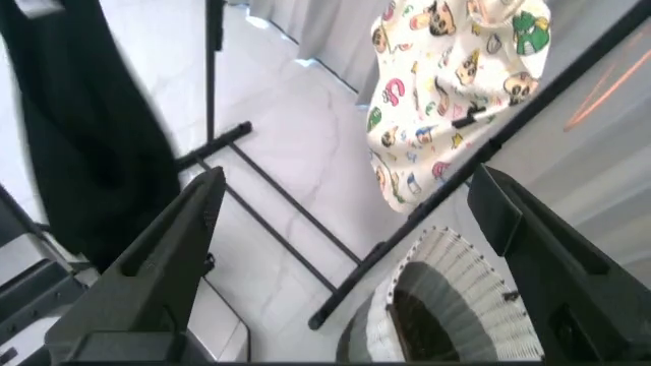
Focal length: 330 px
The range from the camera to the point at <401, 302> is 96.7 cm.
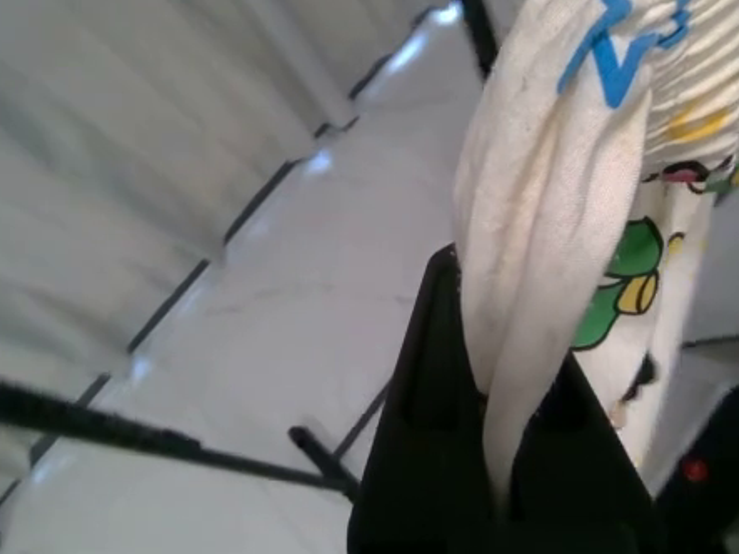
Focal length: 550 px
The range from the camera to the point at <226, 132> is 142.4 cm.
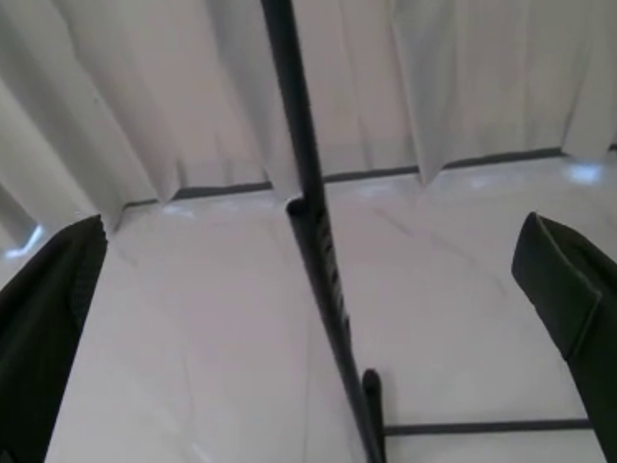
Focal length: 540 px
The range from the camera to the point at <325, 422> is 108.5 cm.
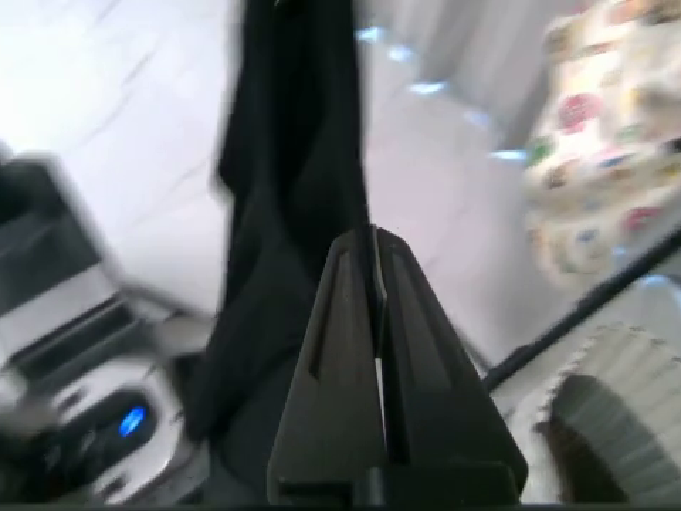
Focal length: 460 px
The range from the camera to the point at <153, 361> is 51.2 cm.
